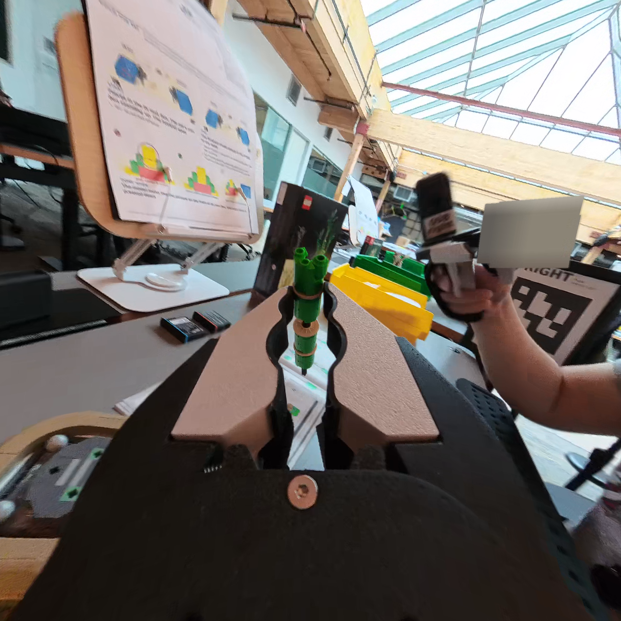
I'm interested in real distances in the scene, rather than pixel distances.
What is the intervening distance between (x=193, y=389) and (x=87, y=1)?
1.465 ft

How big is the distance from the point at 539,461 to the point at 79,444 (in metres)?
2.329

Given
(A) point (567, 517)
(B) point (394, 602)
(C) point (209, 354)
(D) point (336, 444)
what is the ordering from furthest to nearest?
(A) point (567, 517)
(D) point (336, 444)
(C) point (209, 354)
(B) point (394, 602)

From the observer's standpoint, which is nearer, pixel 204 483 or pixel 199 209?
pixel 204 483

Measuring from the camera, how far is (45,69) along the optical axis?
2950mm

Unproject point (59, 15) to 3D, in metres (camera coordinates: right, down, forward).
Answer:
(-2.779, -3.278, 2.891)

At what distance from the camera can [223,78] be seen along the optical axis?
0.444 meters

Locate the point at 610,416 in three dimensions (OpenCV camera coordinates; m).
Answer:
(0.411, 0.145, 0.356)

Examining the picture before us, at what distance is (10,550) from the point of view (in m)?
0.119

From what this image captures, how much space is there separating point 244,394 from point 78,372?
0.308 meters

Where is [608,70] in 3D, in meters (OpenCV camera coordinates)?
(5.267, -4.228, 4.599)

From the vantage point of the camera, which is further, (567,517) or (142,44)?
(567,517)

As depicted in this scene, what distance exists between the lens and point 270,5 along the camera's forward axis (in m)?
4.100

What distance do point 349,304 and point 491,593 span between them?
0.288 feet

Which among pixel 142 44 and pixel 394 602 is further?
pixel 142 44

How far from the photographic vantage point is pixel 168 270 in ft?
1.882

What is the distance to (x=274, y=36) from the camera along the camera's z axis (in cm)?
455.6

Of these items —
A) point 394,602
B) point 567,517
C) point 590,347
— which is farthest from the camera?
point 590,347

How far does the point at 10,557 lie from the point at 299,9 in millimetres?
6030

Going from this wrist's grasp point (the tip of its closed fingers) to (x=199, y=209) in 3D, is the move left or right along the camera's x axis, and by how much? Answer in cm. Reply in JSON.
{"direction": "left", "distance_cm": 18.0}

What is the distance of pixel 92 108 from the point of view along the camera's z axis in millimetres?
290

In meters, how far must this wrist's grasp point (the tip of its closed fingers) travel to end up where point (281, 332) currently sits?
0.057

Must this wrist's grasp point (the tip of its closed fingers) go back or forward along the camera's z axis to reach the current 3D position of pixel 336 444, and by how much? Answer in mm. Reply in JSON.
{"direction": "forward", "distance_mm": 135}

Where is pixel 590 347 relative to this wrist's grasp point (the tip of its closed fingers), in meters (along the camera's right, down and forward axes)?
(0.634, 0.098, 0.438)

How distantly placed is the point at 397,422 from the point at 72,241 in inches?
85.78

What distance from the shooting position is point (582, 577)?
24.2 centimetres

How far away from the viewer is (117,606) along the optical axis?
0.038 metres
